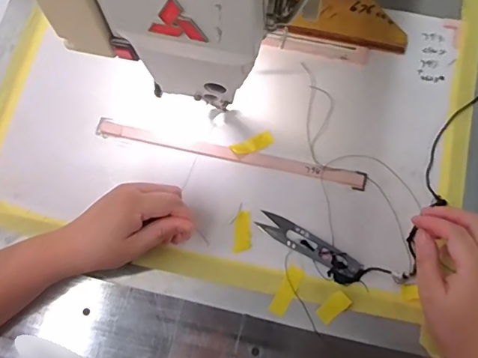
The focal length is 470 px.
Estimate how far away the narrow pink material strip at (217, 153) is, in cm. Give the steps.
Edges: (97, 125), (366, 182)
Physical size ≈ 27.8 cm
Apparent size = sqrt((366 - 97)^2 + (182 - 125)^2) = 275 px
Depth = focal length * physical size / apparent size = 470 * 27.8 / 275 = 47.5 cm
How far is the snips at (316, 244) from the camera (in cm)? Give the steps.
Edges: (261, 210), (362, 269)
Physical size ≈ 11.0 cm
Apparent size = sqrt((362 - 261)^2 + (269 - 210)^2) = 117 px
Depth = focal length * physical size / apparent size = 470 * 11.0 / 117 = 44.2 cm
